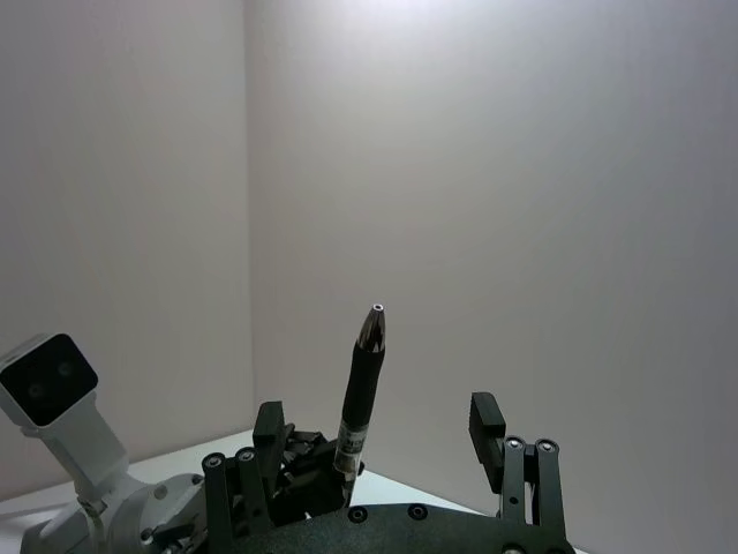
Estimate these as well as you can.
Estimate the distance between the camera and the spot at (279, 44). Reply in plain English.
It's 866 millimeters away.
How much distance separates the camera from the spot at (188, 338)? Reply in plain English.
864 millimeters.
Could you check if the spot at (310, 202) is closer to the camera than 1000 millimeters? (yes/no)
Yes.
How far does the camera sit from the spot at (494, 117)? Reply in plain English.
591 millimeters or so.
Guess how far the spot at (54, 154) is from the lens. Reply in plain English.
Somewhere near 696 millimeters.
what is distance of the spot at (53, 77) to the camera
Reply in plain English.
It's about 691 millimeters away.
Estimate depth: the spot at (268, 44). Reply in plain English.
Roughly 890 millimeters from the viewpoint.
